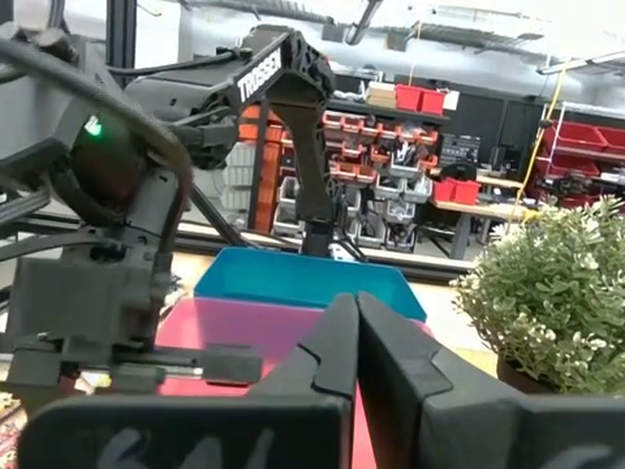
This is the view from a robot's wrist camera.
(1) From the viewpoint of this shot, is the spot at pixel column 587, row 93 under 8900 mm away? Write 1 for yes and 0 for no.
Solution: 1
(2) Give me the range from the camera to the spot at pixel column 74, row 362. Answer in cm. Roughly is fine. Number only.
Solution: 22
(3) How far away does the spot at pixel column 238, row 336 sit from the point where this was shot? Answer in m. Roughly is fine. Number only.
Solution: 0.43
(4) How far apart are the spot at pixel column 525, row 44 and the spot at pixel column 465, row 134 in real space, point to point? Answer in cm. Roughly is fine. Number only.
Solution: 134
